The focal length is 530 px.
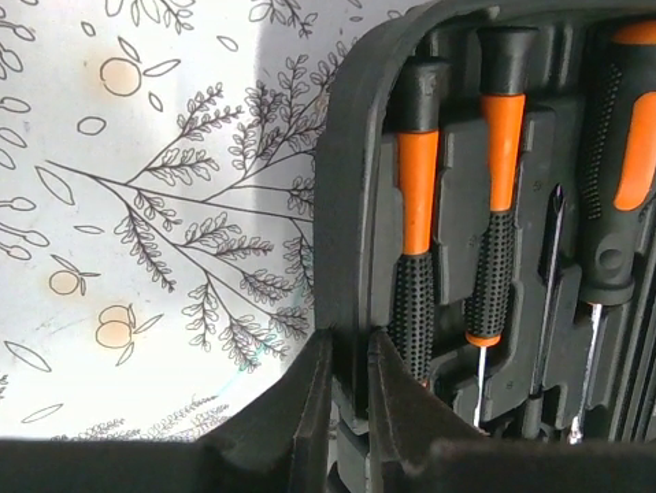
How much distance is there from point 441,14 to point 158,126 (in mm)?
75

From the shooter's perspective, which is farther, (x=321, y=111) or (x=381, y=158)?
(x=321, y=111)

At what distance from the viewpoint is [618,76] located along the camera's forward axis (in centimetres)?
15.8

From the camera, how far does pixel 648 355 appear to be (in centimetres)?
21.3

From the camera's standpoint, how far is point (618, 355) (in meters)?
0.20

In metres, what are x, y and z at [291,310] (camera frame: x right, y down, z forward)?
(-0.012, 0.021, 0.174)

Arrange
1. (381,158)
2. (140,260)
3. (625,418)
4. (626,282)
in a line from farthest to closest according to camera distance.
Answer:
(625,418)
(626,282)
(140,260)
(381,158)

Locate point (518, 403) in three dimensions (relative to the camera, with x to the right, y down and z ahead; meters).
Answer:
(0.067, 0.056, 0.182)

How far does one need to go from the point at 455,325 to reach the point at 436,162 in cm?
5.6

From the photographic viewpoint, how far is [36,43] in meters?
0.12

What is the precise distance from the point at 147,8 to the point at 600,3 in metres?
0.12

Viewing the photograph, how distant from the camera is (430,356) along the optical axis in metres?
0.16

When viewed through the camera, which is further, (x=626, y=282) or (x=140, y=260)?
(x=626, y=282)

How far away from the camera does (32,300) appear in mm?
141

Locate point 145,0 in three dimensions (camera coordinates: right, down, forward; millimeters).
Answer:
(-42, -57, 129)

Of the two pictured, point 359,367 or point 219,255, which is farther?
point 219,255

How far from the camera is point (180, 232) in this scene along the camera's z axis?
15.1cm

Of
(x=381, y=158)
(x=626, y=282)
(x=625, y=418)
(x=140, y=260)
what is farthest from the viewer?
(x=625, y=418)

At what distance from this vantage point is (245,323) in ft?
0.55

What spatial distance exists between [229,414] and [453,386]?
2.94 inches

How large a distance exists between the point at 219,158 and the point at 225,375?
7.0 centimetres

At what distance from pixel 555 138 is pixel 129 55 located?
0.12 meters

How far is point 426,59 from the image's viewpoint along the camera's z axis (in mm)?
129
